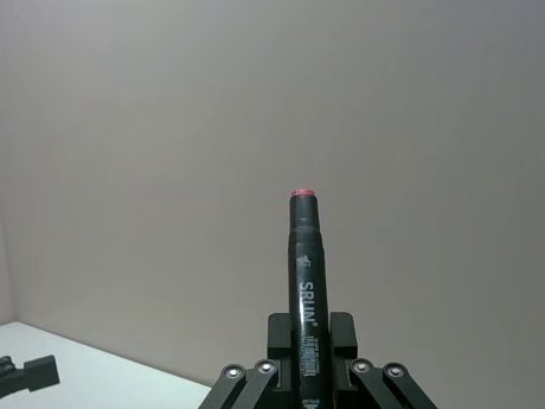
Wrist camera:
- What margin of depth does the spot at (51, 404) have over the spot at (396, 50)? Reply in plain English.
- Measured from the camera, the spot at (51, 404) sits behind the spot at (396, 50) by 6.5 inches.
